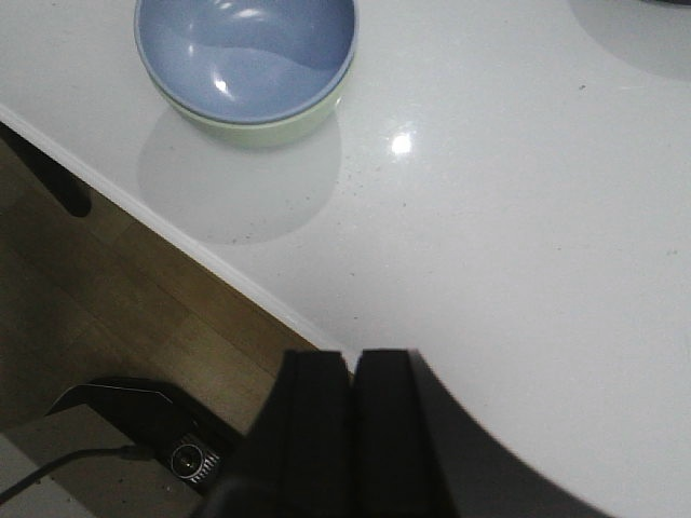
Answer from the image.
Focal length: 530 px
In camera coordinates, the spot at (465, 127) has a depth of 38.6 cm.
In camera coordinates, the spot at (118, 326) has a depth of 119.2 cm.
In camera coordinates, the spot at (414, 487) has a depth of 7.7 cm.
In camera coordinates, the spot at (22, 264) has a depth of 124.2 cm.
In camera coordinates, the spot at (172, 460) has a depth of 97.3 cm.
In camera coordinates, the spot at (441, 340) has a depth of 32.9 cm.
